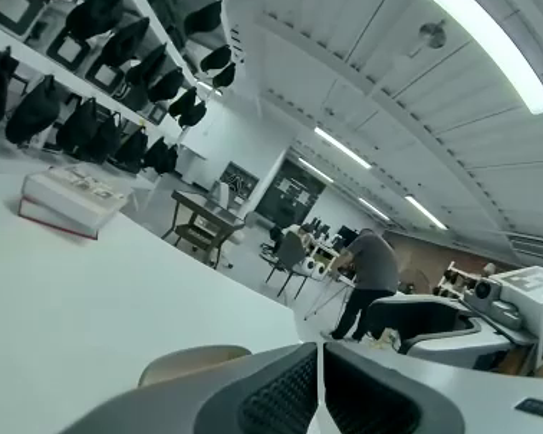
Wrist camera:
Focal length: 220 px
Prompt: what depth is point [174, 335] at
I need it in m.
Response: 0.31

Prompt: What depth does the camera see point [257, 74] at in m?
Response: 3.36

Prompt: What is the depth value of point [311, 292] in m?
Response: 3.37

